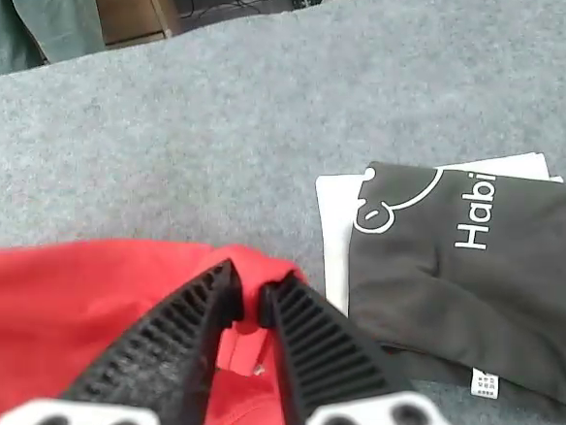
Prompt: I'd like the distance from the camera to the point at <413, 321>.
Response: I'd estimate 26.1 cm.

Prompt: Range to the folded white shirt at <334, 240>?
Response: I'd estimate 32.2 cm.

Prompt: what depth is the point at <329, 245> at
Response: 32.2 cm, roughly.

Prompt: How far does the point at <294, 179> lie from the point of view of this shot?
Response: About 35.7 cm.

